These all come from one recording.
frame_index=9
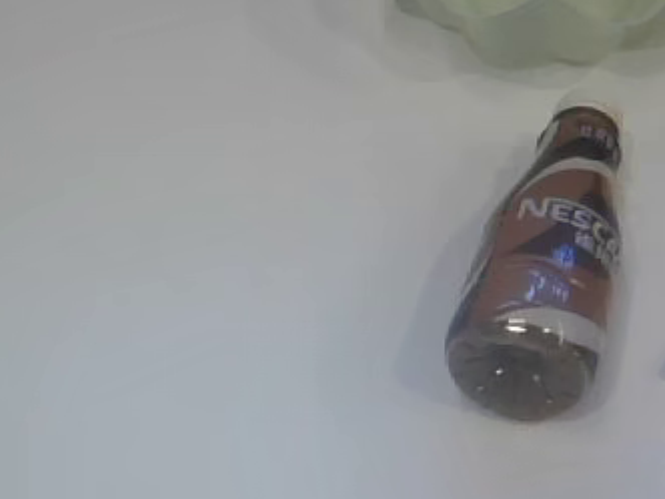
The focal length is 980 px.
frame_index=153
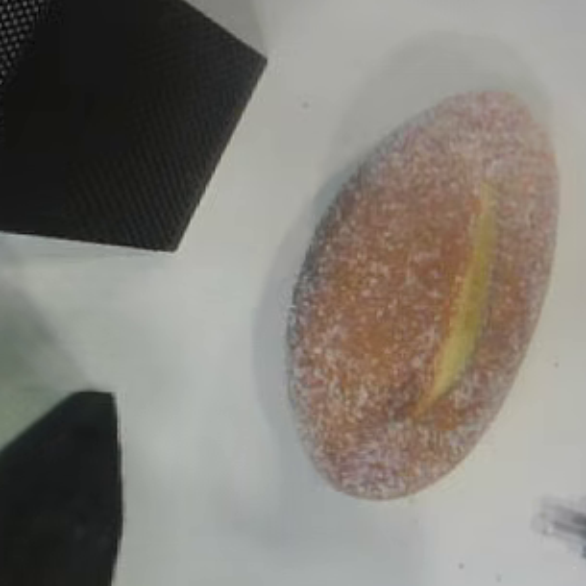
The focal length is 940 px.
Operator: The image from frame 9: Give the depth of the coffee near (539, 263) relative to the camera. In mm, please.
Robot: 370 millimeters
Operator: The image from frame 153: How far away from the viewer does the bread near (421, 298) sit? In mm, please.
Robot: 224 millimeters
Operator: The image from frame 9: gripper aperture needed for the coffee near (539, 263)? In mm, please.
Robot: 54 millimeters
